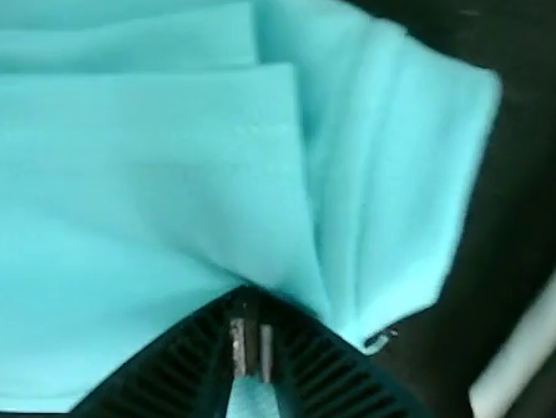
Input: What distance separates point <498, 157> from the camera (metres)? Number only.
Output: 0.138
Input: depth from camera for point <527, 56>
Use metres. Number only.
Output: 0.132
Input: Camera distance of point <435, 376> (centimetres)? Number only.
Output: 15.4
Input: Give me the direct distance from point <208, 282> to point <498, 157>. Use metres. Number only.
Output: 0.078
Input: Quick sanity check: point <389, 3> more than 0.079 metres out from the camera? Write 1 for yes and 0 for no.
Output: 1
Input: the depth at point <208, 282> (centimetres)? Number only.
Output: 13.9
